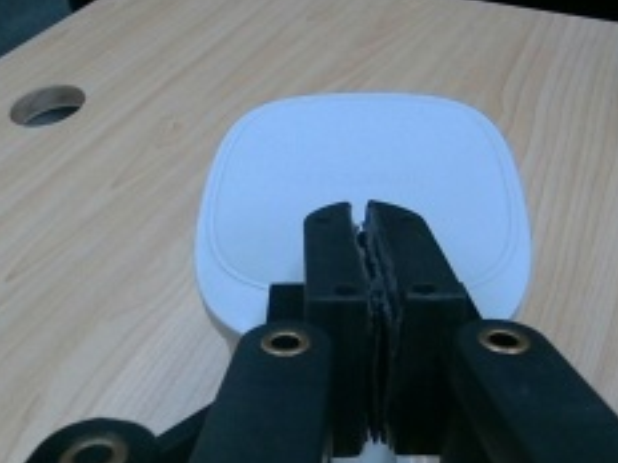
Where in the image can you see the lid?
[366,195]

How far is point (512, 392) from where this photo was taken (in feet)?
0.207

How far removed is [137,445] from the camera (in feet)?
0.197

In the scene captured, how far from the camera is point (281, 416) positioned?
0.199ft

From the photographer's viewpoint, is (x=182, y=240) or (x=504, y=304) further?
(x=182, y=240)

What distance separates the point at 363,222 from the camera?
0.380ft

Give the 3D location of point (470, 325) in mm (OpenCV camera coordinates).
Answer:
(21, 13, 76)

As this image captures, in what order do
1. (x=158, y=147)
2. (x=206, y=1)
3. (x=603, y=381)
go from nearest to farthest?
(x=603, y=381) < (x=158, y=147) < (x=206, y=1)

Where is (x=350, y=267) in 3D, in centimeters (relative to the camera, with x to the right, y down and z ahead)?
(0.6, 0.6, 8.9)

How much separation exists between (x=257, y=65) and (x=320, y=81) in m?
0.053

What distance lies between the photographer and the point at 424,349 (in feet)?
0.262

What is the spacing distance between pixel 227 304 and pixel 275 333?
0.084 ft

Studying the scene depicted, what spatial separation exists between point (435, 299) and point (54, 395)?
0.676ft

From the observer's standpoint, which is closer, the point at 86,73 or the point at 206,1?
the point at 86,73

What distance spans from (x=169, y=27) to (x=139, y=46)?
33 millimetres

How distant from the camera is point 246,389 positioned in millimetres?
65

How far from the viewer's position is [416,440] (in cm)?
8.3

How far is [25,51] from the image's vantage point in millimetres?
458
